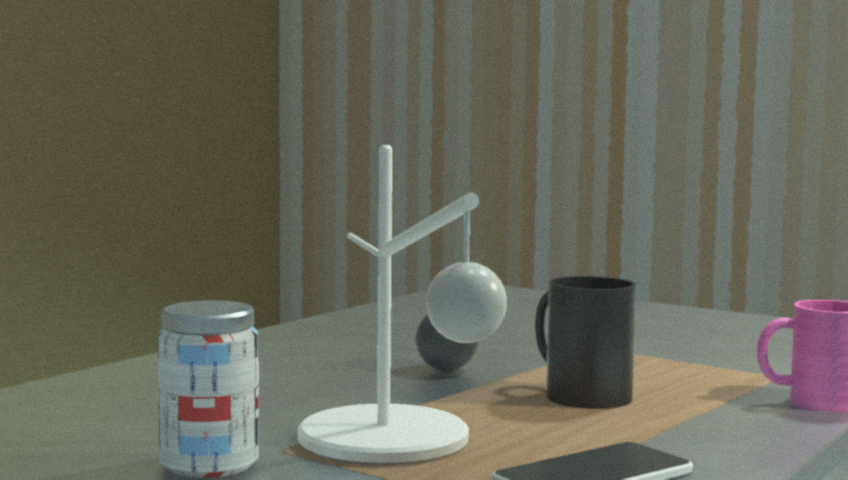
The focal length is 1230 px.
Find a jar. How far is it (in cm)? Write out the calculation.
Location: (208, 388)
Edges: (158, 389), (257, 388)
Size in the image = √((257 − 158)² + (389 − 388)²) = 99 px
True size ≈ 7.5 cm
Distance from the camera = focal length × true size / size in the image = 1230 × 7.5 / 99 = 93.2 cm
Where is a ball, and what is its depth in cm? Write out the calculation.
Location: (466, 302)
Edges: (426, 302), (506, 302)
Size in the image = 506 − 426 = 80 px
True size ≈ 5.5 cm
Distance from the camera = focal length × true size / size in the image = 1230 × 5.5 / 80 = 84.6 cm
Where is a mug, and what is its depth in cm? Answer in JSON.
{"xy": [813, 355], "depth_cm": 116.0}
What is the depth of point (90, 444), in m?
1.02
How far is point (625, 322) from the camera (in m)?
1.16
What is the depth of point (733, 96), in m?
4.28
